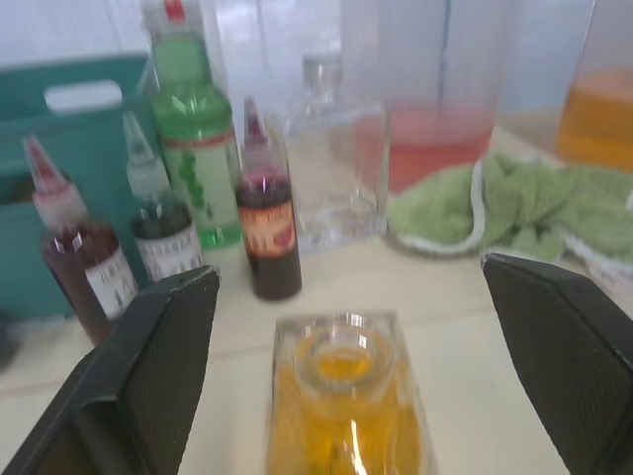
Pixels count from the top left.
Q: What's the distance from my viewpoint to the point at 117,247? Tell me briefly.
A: Somewhere near 23.0 cm.
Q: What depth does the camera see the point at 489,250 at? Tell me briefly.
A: Looks like 30.9 cm.
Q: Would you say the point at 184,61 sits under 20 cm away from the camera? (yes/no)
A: No
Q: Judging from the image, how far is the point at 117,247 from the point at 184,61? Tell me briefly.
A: About 15.0 cm apart.
